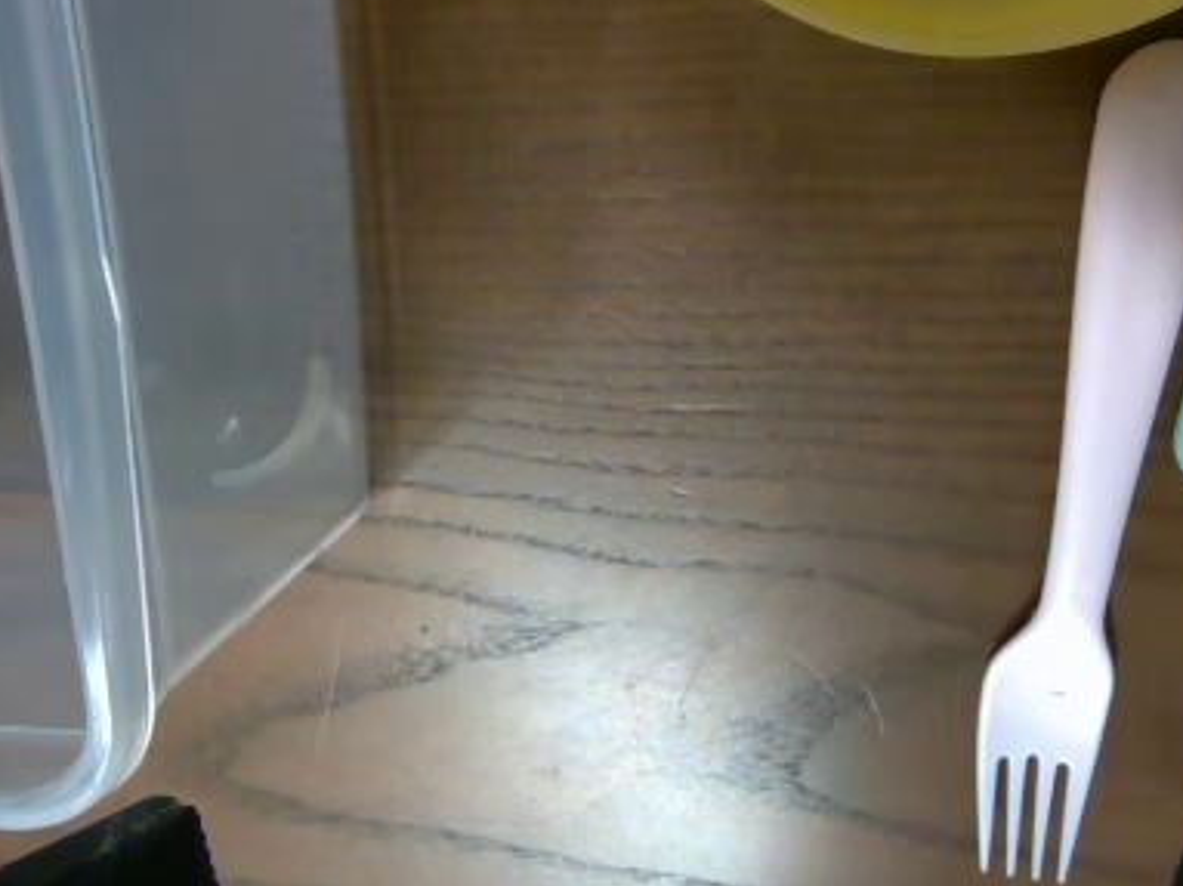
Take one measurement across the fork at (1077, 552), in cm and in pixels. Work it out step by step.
Actual size ≈ 16.7 cm
Opposite edges: (1013, 874), (1179, 42)
Size in pixels = sqrt((1179 - 1013)^2 + (874 - 42)^2) = 848 px
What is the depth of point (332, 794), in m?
0.24
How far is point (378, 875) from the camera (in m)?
0.25
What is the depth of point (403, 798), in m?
0.24
